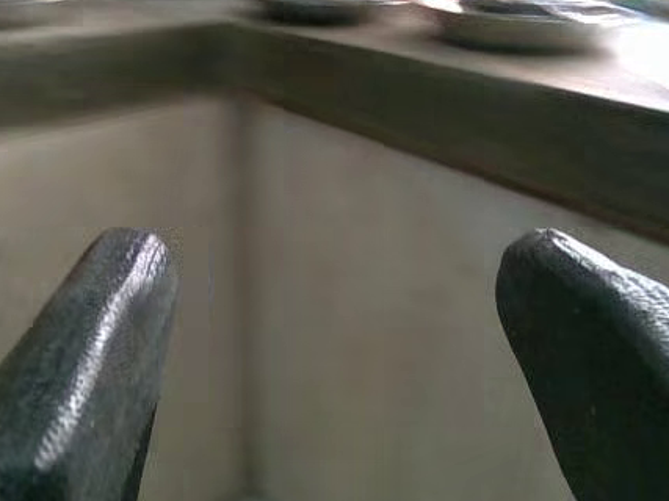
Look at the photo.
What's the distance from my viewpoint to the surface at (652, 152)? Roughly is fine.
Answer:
419mm
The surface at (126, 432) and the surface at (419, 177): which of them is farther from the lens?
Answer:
the surface at (419, 177)
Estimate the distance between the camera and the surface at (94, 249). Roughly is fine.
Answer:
88mm
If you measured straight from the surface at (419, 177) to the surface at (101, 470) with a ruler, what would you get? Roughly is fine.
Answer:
533mm
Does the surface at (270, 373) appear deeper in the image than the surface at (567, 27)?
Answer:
yes
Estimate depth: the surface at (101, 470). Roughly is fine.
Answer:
64mm
